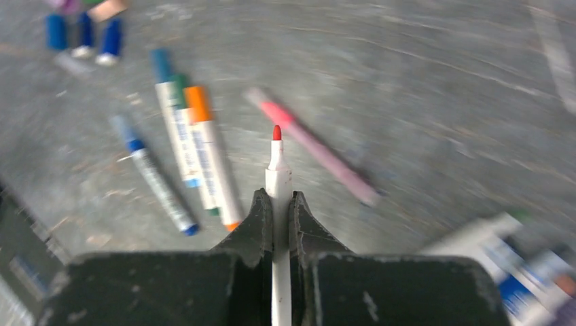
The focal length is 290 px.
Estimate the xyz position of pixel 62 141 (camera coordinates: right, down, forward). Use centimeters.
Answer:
(-24.8, -2.5, 32.2)

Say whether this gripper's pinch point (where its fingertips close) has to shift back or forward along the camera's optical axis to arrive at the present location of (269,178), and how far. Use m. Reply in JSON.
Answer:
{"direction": "back", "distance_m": 0.019}

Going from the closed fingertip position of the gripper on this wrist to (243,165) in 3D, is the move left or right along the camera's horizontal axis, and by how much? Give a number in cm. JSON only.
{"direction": "left", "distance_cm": 3.3}

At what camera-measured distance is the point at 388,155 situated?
0.643ft

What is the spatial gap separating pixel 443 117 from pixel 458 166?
0.105 feet

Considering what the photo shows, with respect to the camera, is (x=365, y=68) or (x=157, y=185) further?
(x=157, y=185)

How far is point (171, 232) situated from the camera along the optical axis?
0.901 feet

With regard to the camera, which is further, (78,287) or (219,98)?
(219,98)

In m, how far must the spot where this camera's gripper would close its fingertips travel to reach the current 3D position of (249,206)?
0.096

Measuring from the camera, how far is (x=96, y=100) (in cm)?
29.5

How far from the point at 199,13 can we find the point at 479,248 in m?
0.265

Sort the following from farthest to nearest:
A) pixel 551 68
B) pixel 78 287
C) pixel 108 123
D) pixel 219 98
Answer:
pixel 108 123
pixel 219 98
pixel 551 68
pixel 78 287

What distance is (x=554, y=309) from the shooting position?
16.4cm

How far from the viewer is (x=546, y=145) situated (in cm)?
16.4

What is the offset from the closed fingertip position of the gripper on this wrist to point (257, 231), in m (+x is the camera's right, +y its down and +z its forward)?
(-0.007, 0.004, -0.058)

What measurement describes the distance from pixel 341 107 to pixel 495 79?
91 millimetres

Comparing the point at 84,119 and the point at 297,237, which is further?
the point at 84,119

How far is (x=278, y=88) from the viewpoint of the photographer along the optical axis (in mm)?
220

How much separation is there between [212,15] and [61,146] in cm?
23.2

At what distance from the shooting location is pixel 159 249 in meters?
0.282

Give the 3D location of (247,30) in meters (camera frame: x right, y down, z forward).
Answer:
(-0.030, -0.102, 0.225)

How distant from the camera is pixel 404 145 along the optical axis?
192 millimetres

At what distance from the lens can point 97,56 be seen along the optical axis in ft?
0.945

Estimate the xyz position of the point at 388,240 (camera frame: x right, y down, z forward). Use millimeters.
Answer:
(70, 52, 201)

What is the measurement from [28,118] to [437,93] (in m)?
0.427

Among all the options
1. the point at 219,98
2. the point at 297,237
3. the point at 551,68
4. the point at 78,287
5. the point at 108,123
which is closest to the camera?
the point at 78,287

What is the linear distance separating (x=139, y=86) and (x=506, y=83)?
0.285m
